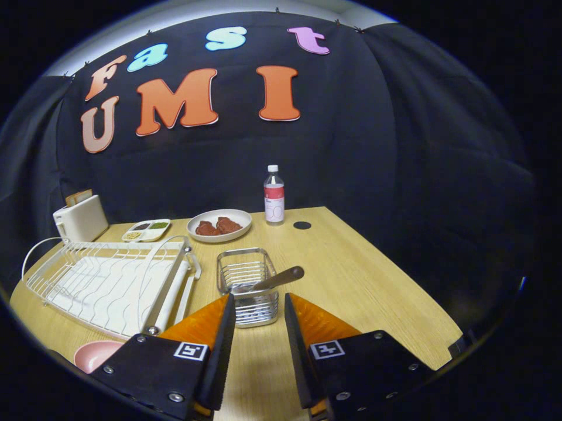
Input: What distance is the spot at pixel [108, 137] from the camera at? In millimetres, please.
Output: 497 millimetres
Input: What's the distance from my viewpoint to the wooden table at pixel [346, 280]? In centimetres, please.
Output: 30.8 centimetres
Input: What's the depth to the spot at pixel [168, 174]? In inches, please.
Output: 24.2 inches
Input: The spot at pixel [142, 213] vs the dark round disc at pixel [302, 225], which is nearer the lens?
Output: The dark round disc at pixel [302, 225]
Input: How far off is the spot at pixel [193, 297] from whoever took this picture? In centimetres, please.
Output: 26.6 centimetres
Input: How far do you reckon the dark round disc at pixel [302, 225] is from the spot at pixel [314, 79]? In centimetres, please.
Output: 62.9 centimetres
